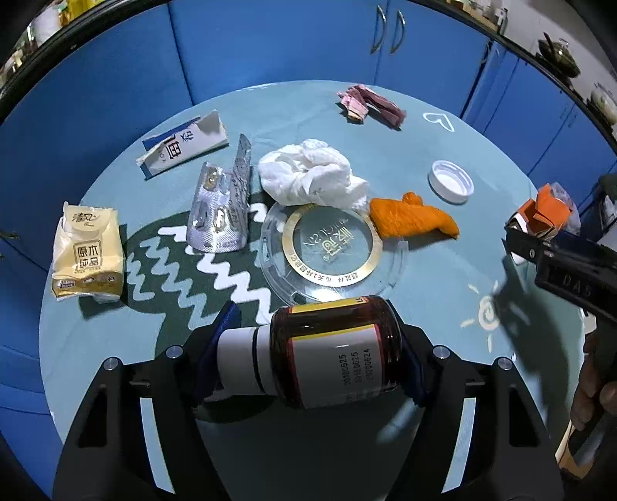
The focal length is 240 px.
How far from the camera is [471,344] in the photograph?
11.1 centimetres

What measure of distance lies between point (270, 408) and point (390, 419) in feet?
0.204

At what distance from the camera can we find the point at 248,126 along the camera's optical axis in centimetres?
20.3

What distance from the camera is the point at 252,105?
22.8 centimetres

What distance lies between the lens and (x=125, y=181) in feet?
0.574

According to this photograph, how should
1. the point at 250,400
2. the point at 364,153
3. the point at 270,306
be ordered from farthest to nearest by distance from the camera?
1. the point at 364,153
2. the point at 270,306
3. the point at 250,400

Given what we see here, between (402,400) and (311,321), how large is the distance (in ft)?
0.244

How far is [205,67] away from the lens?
0.217 meters

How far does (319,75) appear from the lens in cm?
33.0

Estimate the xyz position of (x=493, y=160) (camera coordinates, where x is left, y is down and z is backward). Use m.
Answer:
(-0.216, -0.103, -0.201)

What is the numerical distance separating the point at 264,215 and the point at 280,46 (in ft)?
0.930

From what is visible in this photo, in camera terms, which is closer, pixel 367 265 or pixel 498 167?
pixel 367 265

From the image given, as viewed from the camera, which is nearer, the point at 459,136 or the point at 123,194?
the point at 123,194

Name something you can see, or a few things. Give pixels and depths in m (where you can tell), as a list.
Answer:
- brown pill bottle (328, 355): 0.072 m
- clear plastic lid (332, 251)

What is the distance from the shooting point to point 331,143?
19.0 centimetres

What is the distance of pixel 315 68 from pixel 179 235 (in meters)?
0.350

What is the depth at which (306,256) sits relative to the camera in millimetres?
138

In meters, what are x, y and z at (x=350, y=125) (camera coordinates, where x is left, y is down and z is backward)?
(-0.041, -0.117, -0.205)
